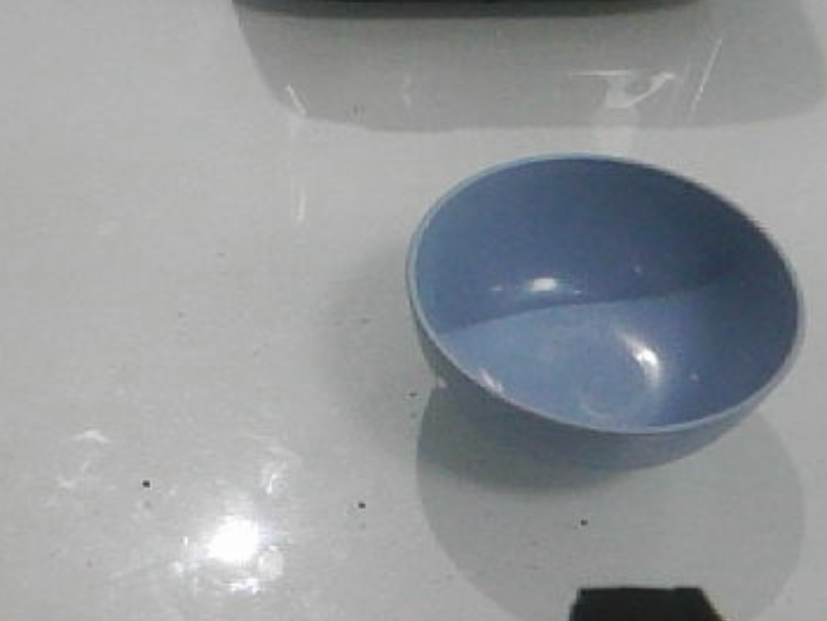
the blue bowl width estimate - 13.2 cm
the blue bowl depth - 46.1 cm
